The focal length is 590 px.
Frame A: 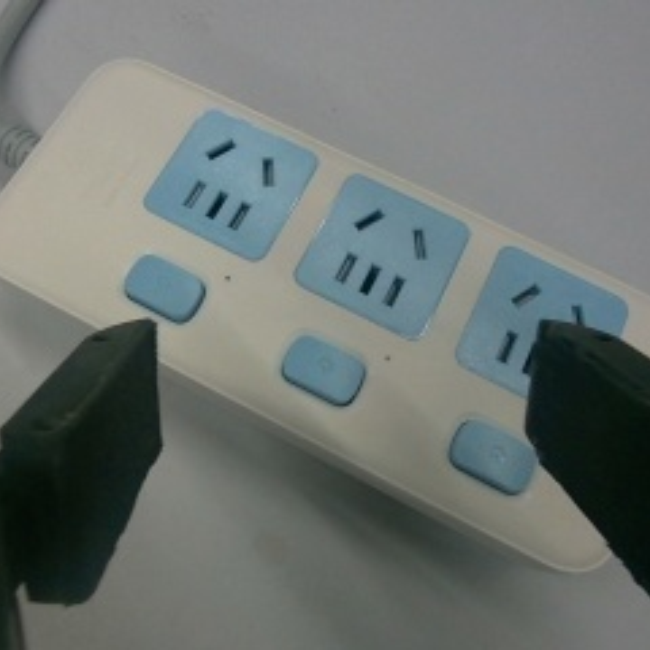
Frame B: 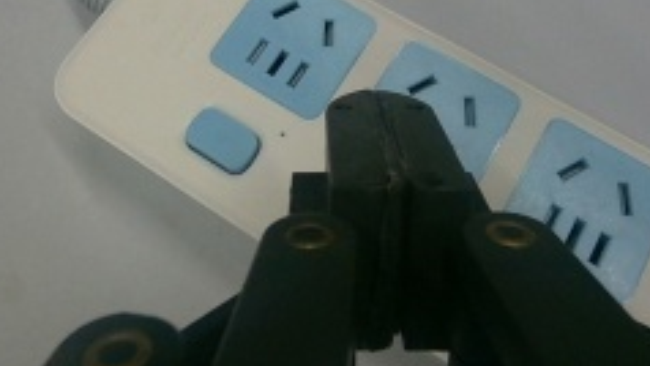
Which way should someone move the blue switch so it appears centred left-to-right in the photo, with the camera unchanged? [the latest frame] right
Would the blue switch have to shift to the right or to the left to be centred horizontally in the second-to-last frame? left
